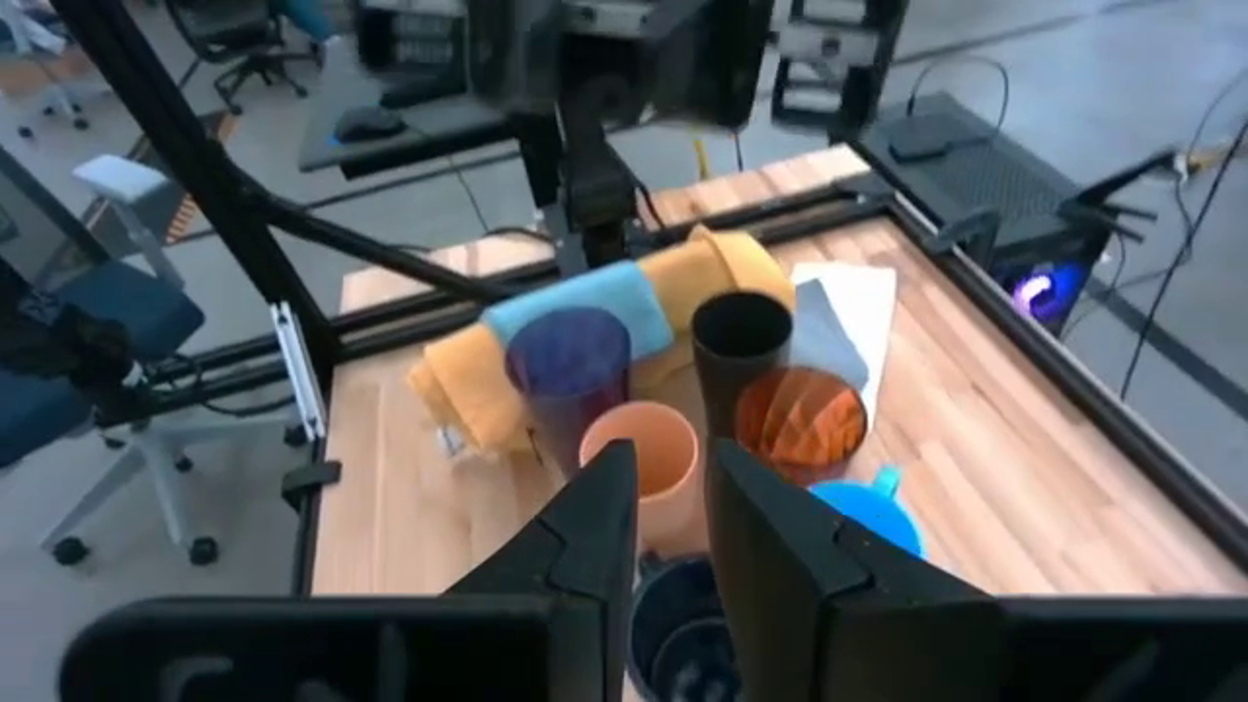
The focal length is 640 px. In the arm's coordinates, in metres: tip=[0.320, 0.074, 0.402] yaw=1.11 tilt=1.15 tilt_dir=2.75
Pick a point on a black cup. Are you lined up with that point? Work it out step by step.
Black cup: at (741, 342)
Going straight down, the gripper lands: below the picture
Gap right in the picture: about 0.045 m
Gap up in the picture: about 0.306 m
Picture right, in the arm's axes = (cos(yaw), sin(yaw)) = (cos(1.11), sin(1.11)) = (0.445, 0.896)
Picture up, in the arm's axes = (-sin(yaw), cos(yaw)) = (-0.896, 0.445)
Move = gap right * picture right + gap up * picture up = 0.045 * (0.445, 0.896) + 0.306 * (-0.896, 0.445) = (-0.254, 0.176) m
Goal = tip + move = (0.320, 0.074) + (-0.254, 0.176) = (0.066, 0.250) m
Length of the move = sqrt((-0.254)^2 + 0.176^2) = 0.309 m
Lined up (within 0.02 m)? 0.309 >= 0.02, so no
